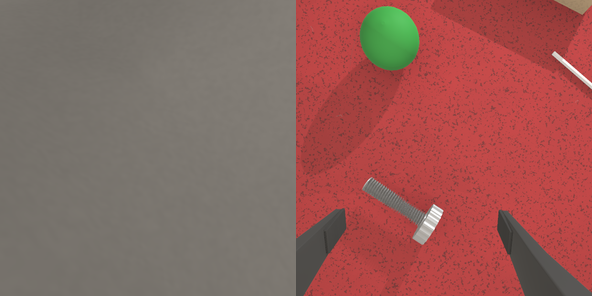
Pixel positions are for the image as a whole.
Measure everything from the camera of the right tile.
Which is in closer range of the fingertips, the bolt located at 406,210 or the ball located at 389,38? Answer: bolt
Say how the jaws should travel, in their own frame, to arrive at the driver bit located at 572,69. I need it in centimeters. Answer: right: 12.1, up: 9.7, forward: 6.4
